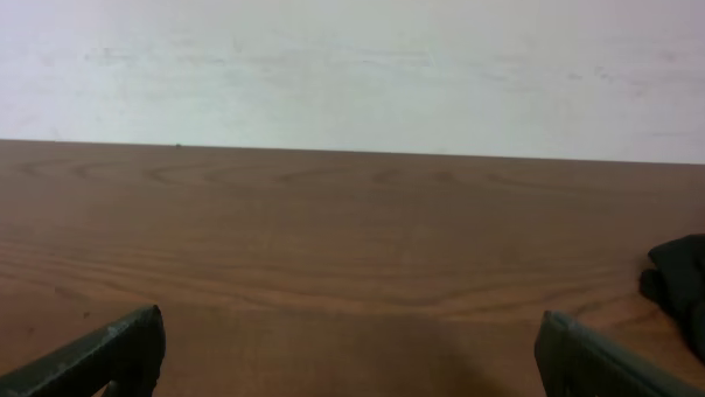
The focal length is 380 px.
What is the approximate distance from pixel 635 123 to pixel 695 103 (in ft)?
0.248

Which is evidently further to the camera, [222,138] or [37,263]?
[222,138]

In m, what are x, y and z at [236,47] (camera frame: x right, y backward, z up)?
(-0.168, -0.546, 0.218)

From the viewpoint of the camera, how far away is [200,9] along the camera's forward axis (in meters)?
0.526

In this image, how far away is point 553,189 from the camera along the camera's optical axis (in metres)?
0.518

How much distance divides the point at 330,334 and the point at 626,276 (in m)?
0.295

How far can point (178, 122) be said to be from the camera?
0.606m

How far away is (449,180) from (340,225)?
0.191 meters

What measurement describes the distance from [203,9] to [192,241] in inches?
13.15

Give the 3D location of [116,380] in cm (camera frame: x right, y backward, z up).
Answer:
(-5.0, -7.9, -3.8)

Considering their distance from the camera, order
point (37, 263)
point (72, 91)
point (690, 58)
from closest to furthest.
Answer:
point (37, 263), point (690, 58), point (72, 91)

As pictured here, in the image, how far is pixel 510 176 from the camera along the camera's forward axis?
0.552 m

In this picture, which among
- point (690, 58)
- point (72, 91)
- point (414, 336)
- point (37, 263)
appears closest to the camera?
point (414, 336)

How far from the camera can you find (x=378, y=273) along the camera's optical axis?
366 millimetres

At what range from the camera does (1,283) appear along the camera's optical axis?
0.346 metres

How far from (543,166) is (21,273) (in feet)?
2.182

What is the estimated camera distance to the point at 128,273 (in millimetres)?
360

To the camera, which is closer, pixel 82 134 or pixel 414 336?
pixel 414 336

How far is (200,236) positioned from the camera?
414 millimetres

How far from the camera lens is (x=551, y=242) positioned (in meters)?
0.414

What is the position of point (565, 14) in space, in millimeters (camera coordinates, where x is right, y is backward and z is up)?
(280, -495, 241)

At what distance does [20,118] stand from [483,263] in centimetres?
75.7

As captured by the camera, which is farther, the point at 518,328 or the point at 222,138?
the point at 222,138
